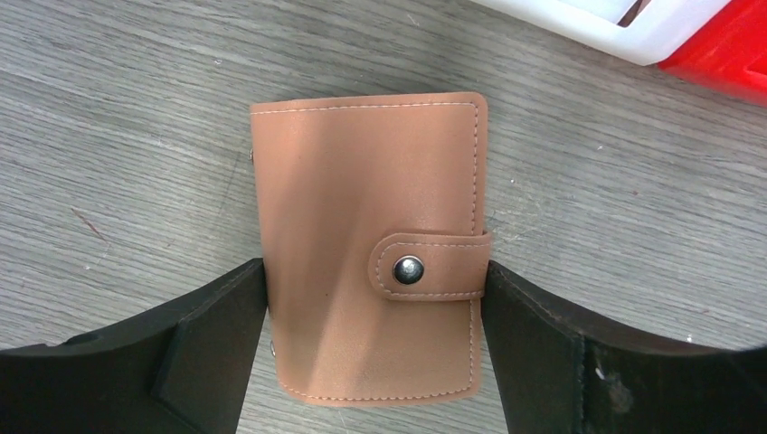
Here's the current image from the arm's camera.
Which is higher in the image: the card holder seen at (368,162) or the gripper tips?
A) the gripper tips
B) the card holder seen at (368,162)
B) the card holder seen at (368,162)
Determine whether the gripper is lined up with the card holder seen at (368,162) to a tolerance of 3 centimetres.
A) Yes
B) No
B) No
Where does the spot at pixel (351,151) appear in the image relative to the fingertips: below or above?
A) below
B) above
B) above
